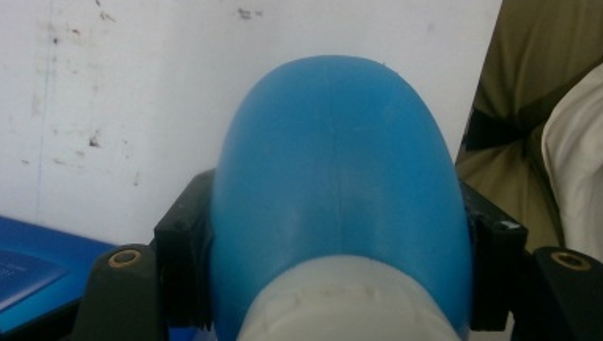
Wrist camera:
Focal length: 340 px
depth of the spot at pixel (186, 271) ~2.9 in
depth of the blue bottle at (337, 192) ~2.9 in
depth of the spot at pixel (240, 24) ~9.1 in
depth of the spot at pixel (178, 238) ~2.8 in
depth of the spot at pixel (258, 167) ~3.1 in
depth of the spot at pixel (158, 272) ~2.6 in
